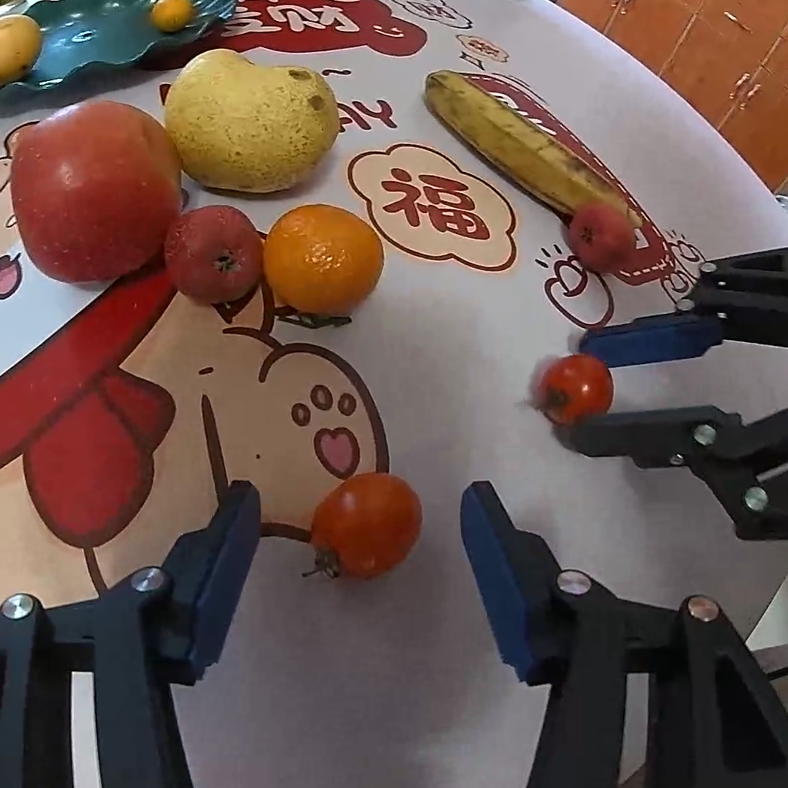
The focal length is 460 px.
Query: If the apple and the pear swapped places, on which side of the pear would the apple then be in the image, left or right?
Result: Right.
Query: If the two were slid sideways, each keeping its distance from the camera, until they overlapped in the picture, which of the pear or the small orange at 172,10 would be on top?
Result: The pear.
Query: Starting a slow upward pan at the bottom of the picture, which would a viewer see before the other: the cherry tomato at 368,524 or the apple?
Result: The cherry tomato.
Query: Is the banana lost if only the left half of the frame is kept?
Result: Yes.
Query: Suppose the lens is sharp at the distance of the small orange at 172,10. Is the apple blurry from being in front of the focus or behind the focus?
Result: In front of the focus.
Query: Numbering the items starting from the image's left edge, which gets number 1, the cherry tomato at 368,524 or the pear?
Result: The pear.
